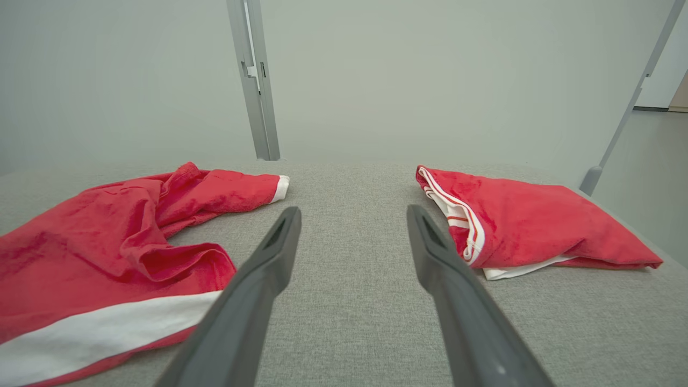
The camera sees the spot at pixel (346, 361) at a depth of 18 centimetres.
The Euclidean distance from the spot at pixel (109, 229) to the spot at pixel (596, 245) measures 45 centimetres.
The distance between the lens and the spot at pixel (609, 181) is 87 centimetres.
The range from the camera to the spot at pixel (126, 172) is 43 centimetres.
